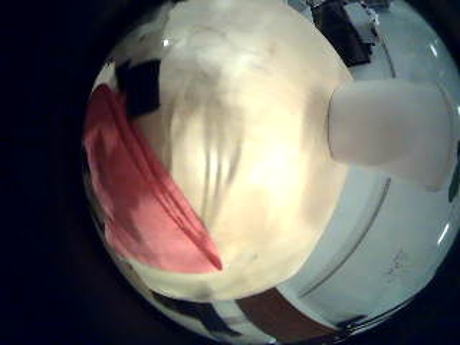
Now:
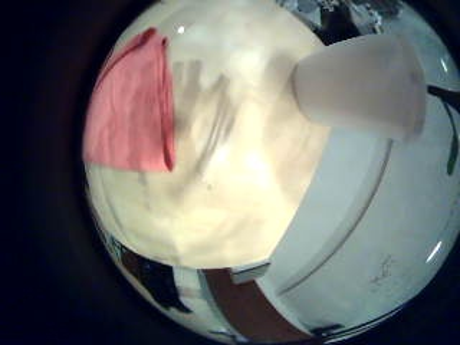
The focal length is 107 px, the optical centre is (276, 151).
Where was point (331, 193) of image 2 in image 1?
[343, 200]
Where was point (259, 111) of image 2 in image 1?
[299, 177]
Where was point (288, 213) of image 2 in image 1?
[315, 239]
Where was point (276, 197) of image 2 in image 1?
[308, 235]
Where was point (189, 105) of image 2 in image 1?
[217, 205]
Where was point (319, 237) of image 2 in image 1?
[335, 242]
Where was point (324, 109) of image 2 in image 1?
[364, 165]
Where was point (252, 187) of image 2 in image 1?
[291, 239]
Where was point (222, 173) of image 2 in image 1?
[266, 243]
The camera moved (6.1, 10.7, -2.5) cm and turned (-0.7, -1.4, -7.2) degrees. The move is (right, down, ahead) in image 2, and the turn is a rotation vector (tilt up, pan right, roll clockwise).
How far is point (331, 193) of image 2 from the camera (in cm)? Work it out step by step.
Same point in image 1: (343, 200)
Lens distortion: too large to triangulate
Depth ~ 63.6 cm
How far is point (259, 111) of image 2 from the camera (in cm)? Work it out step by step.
Same point in image 1: (299, 177)
Lens distortion: small
With the camera's turn undone = (299, 177) rotated by (0.7, 1.4, 7.2) degrees = (298, 179)
Shift in y = 179 - 111 = 68 px
Pixels from centre = 179 - 151 = 28 px
Depth = (focal length * move down - pixels from centre * move ahead) / shift = (107 * 10.7 - 28 * (-2.5)) / 68 = (1144.9 - (-70)) / 68 = 1214.9 / 68 = 17.9 cm
